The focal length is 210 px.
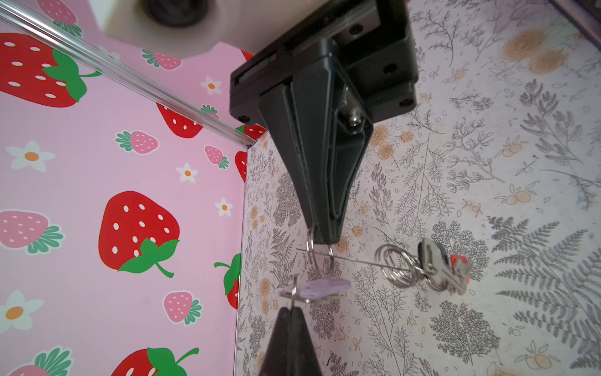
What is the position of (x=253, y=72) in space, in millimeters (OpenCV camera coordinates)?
(-22, -67, 121)

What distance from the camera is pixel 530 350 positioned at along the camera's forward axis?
210mm

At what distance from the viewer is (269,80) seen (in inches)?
4.38

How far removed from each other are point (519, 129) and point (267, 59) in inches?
12.94

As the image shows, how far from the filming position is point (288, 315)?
87 millimetres

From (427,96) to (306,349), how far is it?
1.365 feet

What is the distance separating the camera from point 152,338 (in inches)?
18.43

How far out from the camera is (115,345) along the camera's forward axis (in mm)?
425

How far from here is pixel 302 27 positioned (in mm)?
101

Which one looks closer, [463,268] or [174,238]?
[463,268]

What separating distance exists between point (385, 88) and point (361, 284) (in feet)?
1.011

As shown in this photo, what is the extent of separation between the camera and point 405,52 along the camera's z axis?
0.324ft

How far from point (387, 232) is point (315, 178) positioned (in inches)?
11.22

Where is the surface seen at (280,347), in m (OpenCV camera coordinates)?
(-0.004, 0.046, 0.070)

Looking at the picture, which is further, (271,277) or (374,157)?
(271,277)

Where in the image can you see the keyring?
(320, 258)

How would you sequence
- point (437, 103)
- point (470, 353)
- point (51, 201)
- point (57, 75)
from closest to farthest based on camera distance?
point (470, 353), point (437, 103), point (51, 201), point (57, 75)

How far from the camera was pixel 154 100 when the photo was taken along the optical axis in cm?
64.4
